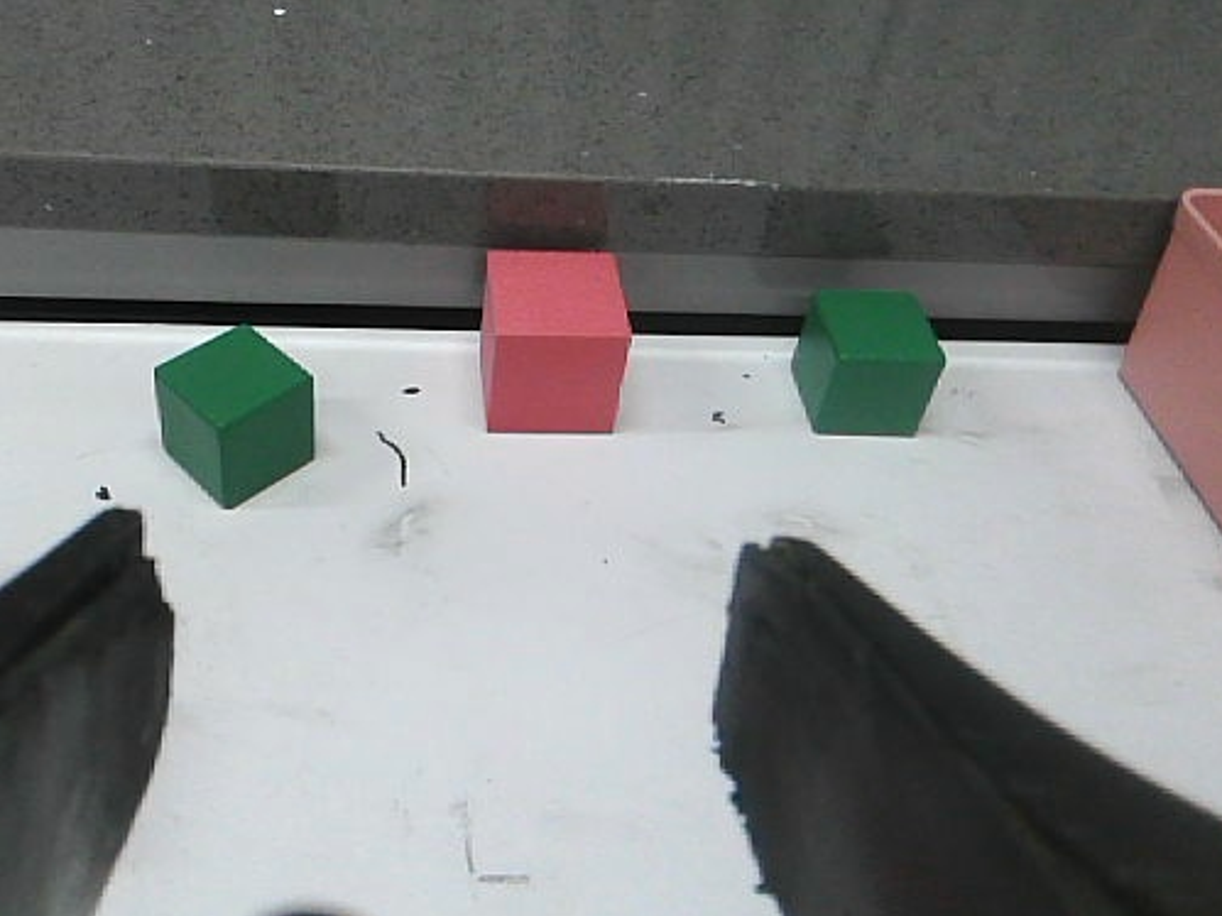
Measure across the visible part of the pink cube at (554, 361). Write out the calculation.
Actual size ≈ 8.0 cm
Opposite edges: (552, 429), (558, 253)
Size in the image = √((558 − 552)² + (429 − 253)²) = 176 px
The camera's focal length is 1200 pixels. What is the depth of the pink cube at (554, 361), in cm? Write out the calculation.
Distance = focal length × actual size ÷ size in the image = 1200 × 8.0 ÷ 176 = 54.5 cm
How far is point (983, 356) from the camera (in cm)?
60.8
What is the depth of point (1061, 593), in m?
0.50
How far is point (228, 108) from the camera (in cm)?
56.9
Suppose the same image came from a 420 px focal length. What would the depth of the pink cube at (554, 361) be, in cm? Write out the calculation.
Distance = focal length × actual size ÷ size in the image = 420 × 8.0 ÷ 176 = 19.1 cm
